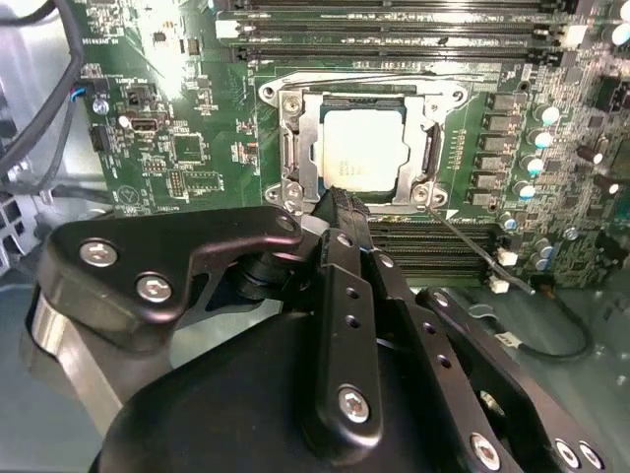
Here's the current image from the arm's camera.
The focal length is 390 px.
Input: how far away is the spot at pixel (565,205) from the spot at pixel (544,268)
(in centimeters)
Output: about 4.2 centimeters
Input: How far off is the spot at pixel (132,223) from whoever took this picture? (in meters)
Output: about 0.081 meters
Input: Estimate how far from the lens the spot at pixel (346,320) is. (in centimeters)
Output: about 8.2 centimeters
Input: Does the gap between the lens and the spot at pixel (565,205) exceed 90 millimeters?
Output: yes
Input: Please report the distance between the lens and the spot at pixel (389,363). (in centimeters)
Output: about 8.5 centimeters
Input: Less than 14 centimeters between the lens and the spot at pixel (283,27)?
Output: no
